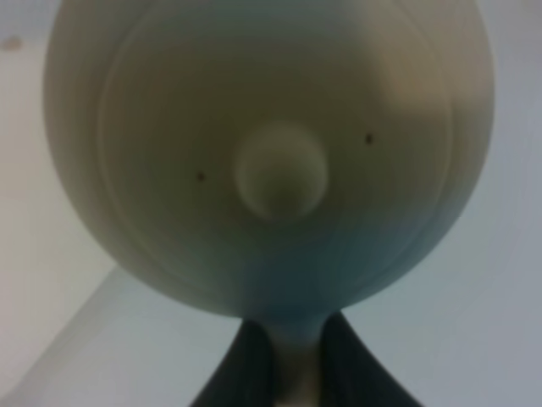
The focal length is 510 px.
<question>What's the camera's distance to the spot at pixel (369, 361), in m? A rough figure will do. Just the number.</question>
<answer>0.09</answer>
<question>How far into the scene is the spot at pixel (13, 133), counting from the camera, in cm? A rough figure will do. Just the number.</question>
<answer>21</answer>
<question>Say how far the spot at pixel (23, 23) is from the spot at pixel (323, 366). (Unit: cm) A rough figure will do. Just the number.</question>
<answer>16</answer>
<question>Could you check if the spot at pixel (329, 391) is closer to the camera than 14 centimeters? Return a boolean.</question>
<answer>true</answer>
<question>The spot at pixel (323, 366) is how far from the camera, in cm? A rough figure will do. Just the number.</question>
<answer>10</answer>
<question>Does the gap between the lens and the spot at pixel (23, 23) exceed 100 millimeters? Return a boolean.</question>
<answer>true</answer>
